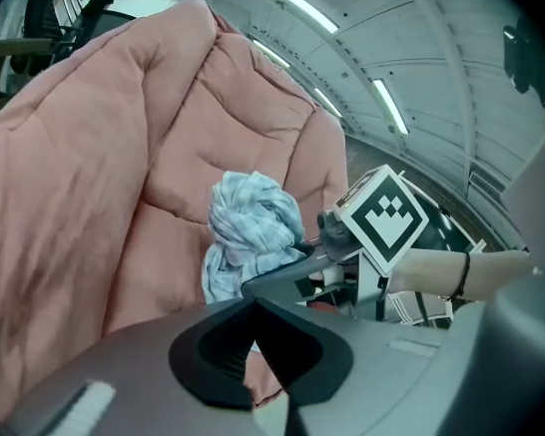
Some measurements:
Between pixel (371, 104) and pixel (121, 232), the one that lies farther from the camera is pixel (371, 104).
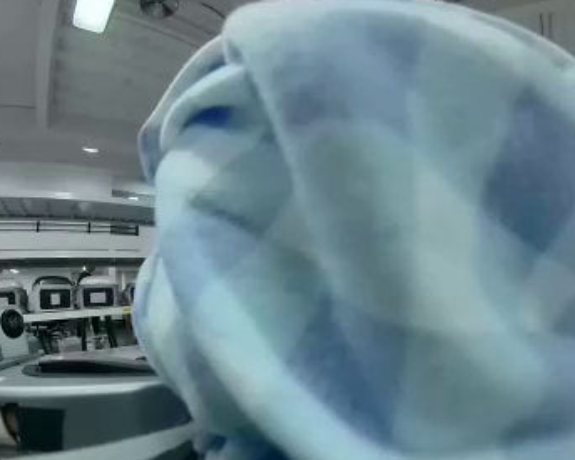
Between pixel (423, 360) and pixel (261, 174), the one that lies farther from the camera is pixel (261, 174).
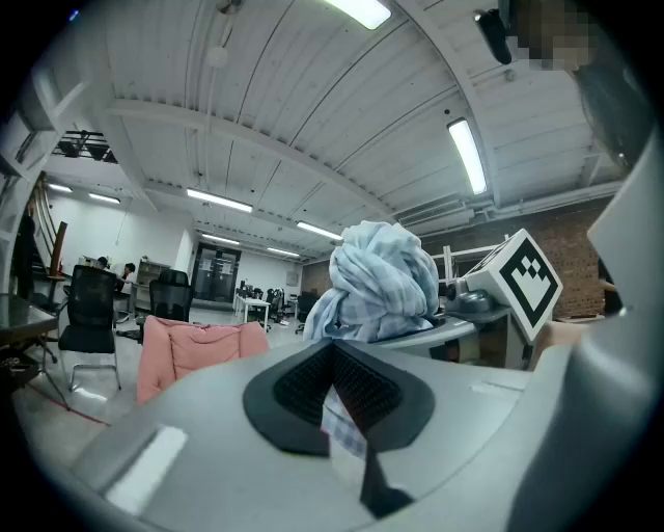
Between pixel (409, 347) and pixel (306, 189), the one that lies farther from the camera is pixel (306, 189).
